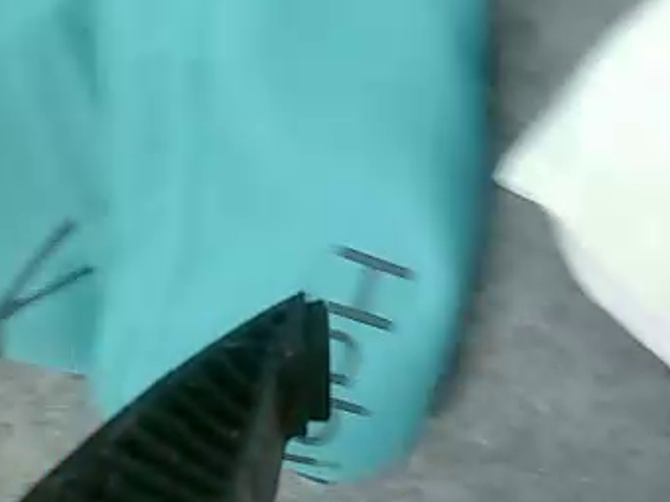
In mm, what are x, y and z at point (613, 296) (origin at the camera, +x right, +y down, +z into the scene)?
(54, 9, 171)

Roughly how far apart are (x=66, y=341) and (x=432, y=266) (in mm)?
105

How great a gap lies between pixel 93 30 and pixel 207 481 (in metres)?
0.147

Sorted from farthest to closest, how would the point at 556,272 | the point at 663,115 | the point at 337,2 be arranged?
the point at 556,272, the point at 337,2, the point at 663,115

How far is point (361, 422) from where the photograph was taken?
228 millimetres

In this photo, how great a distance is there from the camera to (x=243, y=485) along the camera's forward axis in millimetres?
100

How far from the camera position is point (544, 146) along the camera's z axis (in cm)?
16.8

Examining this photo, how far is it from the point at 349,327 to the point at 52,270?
82 mm

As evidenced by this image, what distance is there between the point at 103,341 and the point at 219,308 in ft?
0.120

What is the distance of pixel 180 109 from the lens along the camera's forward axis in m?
0.210

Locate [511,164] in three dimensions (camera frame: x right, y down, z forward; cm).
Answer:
(3.4, -1.7, 17.2)

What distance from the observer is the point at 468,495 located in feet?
0.849

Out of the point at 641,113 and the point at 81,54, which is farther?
the point at 81,54

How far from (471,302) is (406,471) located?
0.056m

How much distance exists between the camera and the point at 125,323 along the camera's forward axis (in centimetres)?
22.9

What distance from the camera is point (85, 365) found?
250 millimetres

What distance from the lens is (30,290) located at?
0.797 ft

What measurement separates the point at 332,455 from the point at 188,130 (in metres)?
0.091

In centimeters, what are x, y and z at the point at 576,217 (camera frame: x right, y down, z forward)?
(4.5, -0.6, 16.5)

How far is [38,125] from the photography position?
22.4cm

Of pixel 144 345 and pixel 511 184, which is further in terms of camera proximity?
pixel 144 345

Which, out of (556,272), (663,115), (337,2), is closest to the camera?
(663,115)

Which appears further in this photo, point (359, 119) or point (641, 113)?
point (359, 119)
